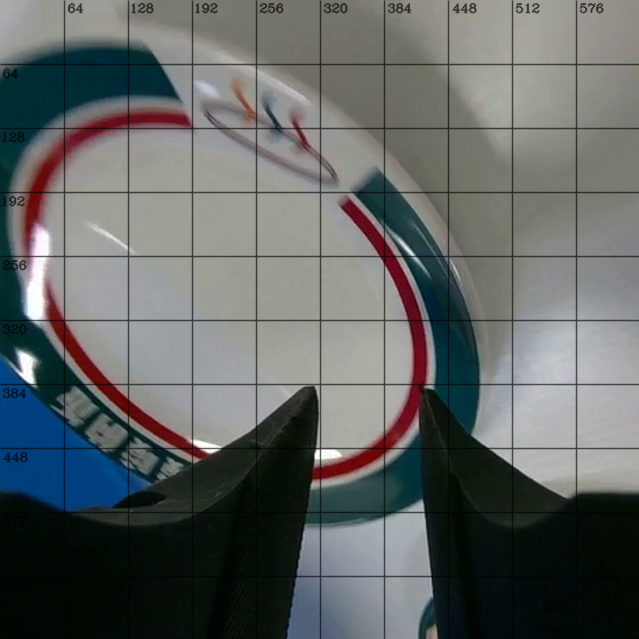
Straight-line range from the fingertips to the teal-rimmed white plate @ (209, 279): 8.6 cm.
